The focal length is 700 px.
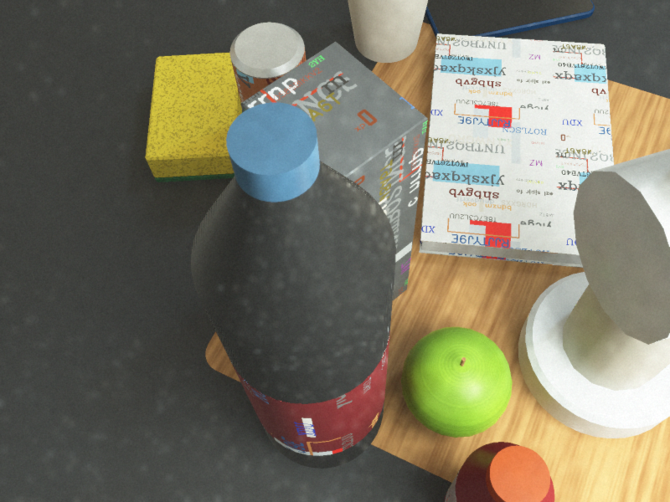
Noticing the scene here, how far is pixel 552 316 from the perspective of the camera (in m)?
0.49

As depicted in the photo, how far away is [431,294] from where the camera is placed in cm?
54.2

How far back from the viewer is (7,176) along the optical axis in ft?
2.01

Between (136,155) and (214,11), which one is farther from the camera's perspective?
(214,11)

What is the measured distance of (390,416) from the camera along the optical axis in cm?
49.8

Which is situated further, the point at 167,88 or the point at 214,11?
the point at 214,11

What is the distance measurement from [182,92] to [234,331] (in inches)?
14.83

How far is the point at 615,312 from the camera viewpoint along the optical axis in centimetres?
36.2

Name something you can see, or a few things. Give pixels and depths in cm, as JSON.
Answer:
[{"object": "book", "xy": [512, 146], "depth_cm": 58.2}, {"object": "sponge", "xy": [192, 117], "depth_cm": 59.2}, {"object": "bottle", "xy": [299, 288], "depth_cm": 26.2}]

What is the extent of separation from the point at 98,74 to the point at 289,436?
1.390 ft

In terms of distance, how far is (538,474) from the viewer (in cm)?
35.1

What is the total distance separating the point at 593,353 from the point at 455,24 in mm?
364

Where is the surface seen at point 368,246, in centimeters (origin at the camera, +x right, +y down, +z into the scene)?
(1.3, -0.2, 27.7)

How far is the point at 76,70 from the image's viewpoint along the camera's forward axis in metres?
0.67

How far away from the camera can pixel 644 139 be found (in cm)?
60.5

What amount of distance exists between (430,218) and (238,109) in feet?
0.63

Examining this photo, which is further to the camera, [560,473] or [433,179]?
[433,179]

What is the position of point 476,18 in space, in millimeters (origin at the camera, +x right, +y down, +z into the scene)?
(136, -222, 670)
